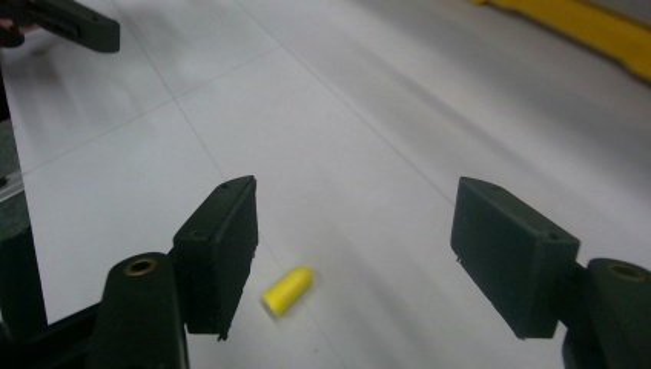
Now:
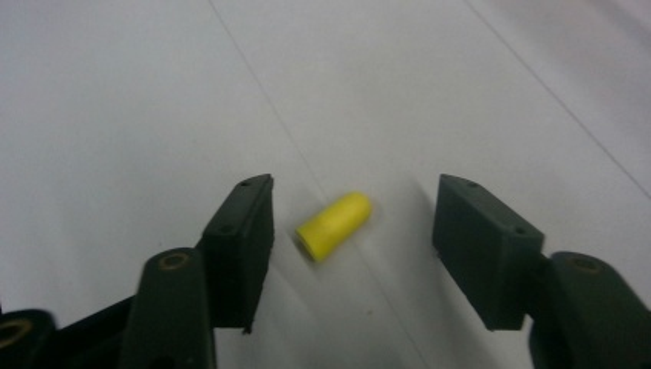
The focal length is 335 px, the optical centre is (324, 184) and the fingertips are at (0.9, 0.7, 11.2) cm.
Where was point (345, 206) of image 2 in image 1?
[294, 276]
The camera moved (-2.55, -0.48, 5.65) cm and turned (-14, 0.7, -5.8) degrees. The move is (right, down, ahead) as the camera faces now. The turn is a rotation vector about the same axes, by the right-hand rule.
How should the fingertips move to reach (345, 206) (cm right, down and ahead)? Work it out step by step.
Same point in image 1: (294, 276)
Lens distortion: small
With the camera's turn undone = (294, 276) rotated by (14, -0.7, 5.8) degrees = (286, 189)
Shift in x = 286 - 345 = -59 px
Pixels from centre = 286 - 324 = -38 px
Depth = (focal length × move right - pixels from centre × move ahead) / shift = (335 × (-2.55) - (-38) × 5.65) / (-59) = (-854.25 - (-214.7)) / (-59) = -639.55 / (-59) = 10.8 cm
Right of the camera = (x - centre x) × depth / focal length = (345 - 324) × 10.8 / 335 = 0.7 cm
Down from the camera = (y - centre y) × depth / focal length = (206 - 184) × 10.8 / 335 = 0.7 cm
From the fingertips = (right, down, depth) - fingertips = (0.7, 0.7, 10.8) - (0.9, 0.7, 11.2) = (-0.2, 0.0, -0.4) cm
Is that point where the fingertips would close? yes
